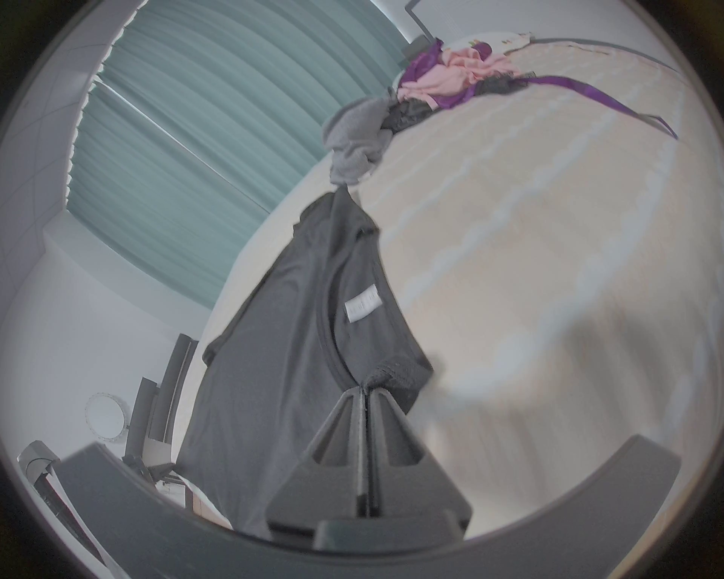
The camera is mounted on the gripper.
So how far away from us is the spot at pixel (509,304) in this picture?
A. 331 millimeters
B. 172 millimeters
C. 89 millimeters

C

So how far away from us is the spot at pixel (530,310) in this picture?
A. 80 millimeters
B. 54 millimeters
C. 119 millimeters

A

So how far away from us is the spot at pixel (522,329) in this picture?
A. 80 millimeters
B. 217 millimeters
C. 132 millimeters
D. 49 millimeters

A

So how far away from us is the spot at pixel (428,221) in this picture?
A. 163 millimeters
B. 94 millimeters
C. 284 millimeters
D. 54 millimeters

A

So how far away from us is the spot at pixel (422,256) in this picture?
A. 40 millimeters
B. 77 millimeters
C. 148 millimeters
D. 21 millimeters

C

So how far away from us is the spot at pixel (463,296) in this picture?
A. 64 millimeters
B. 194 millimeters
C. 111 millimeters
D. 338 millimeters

C

